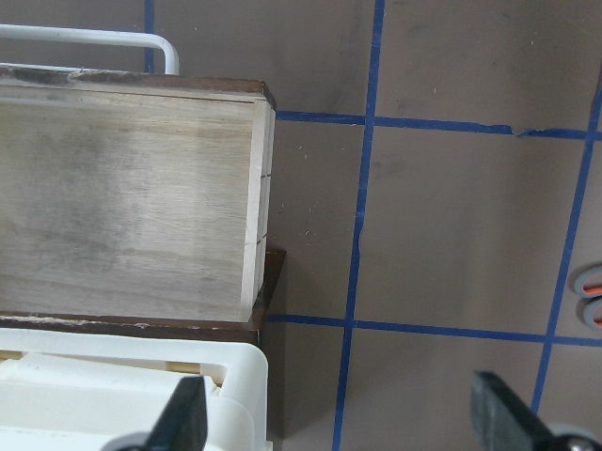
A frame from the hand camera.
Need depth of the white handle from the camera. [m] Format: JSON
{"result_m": 0.334}
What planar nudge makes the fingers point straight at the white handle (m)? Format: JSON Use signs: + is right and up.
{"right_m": -0.237, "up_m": 0.189}
